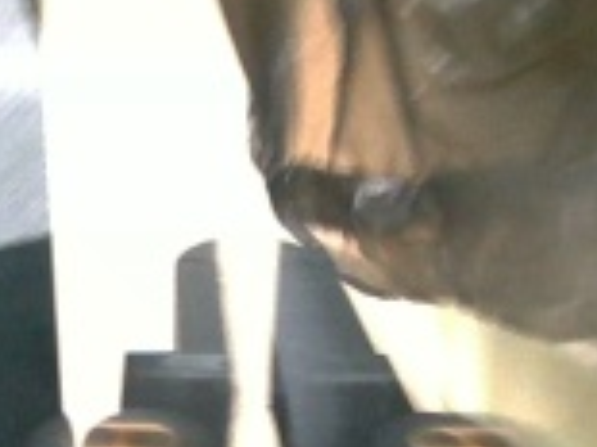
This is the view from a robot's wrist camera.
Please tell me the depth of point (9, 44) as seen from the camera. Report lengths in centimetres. 142.2 cm
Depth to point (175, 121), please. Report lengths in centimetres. 29.6 cm
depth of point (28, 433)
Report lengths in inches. 12.3 in
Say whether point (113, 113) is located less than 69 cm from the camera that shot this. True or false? true
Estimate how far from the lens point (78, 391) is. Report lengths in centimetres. 22.5 cm
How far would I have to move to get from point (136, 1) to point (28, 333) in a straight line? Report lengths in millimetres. 145 mm
